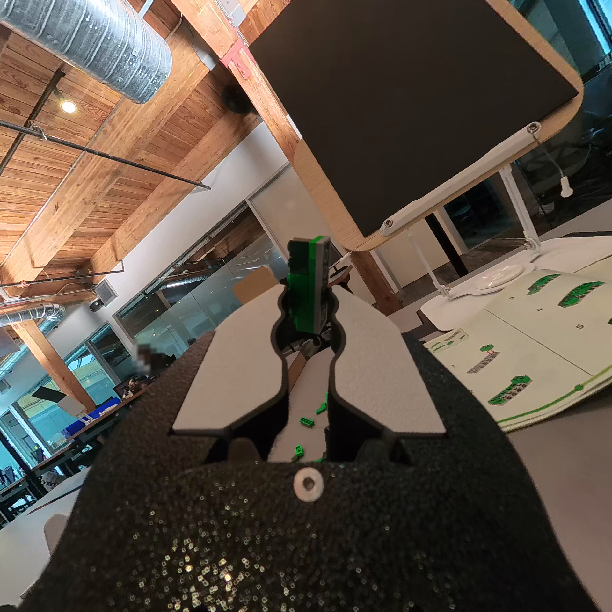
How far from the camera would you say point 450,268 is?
3.18 m

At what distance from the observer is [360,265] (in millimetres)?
2460

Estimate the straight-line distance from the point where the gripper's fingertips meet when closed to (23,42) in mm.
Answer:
3319

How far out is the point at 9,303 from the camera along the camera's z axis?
3.84 m

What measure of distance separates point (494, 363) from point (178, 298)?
521.6 centimetres

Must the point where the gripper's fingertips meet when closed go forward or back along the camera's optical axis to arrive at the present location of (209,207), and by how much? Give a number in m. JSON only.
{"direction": "forward", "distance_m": 3.951}

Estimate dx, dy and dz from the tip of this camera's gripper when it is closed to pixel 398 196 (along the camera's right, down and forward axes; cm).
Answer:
(13.5, -15.0, 23.1)

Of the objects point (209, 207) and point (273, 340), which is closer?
point (273, 340)

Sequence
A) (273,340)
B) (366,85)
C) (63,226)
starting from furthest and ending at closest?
1. (63,226)
2. (366,85)
3. (273,340)

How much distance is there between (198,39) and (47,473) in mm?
5670

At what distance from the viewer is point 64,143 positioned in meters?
2.11

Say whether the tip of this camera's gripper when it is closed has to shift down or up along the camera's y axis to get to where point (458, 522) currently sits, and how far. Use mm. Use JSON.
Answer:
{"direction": "down", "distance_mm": 47}

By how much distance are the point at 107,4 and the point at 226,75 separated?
2068 millimetres

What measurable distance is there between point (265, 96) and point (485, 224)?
3.07 meters

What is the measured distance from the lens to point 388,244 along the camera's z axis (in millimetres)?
3627

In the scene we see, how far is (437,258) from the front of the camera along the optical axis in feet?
11.53

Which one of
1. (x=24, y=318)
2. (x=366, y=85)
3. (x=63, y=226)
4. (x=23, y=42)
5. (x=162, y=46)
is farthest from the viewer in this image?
(x=24, y=318)

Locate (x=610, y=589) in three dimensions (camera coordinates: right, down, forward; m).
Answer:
(0.116, 0.108, 0.098)

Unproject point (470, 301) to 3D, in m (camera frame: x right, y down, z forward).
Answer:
(0.246, -0.007, 0.384)

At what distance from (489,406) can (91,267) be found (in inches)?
249.26

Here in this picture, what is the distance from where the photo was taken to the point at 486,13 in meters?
0.34

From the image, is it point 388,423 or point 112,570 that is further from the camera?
point 388,423

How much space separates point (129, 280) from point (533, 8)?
8.31 metres

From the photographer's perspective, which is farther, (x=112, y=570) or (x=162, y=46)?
(x=162, y=46)

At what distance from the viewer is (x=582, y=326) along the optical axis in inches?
7.64

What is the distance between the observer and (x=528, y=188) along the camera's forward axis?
2676 mm

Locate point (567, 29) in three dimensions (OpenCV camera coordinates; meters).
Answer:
(4.036, -4.267, 3.962)
